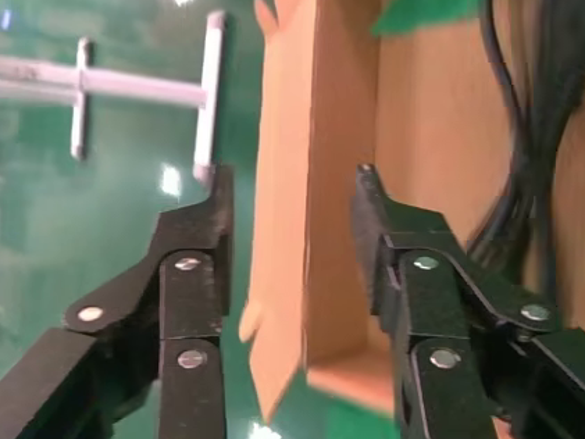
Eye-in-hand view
(1) I want to know how far point (555,97) is from the camera.
Solution: 28.6 cm.
(2) How far do you reckon the brown box at (320,118) is from point (185,46)?
Solution: 179.8 cm.
(3) What's the z-distance of the brown box at (320,118) from the camera?
Solution: 36.9 cm.
(4) Between point (345,57) and point (555,97), what's the distance?
Solution: 13.4 cm.
(5) Where along the depth axis is point (457,218), counting from the camera?
Solution: 34.7 cm.
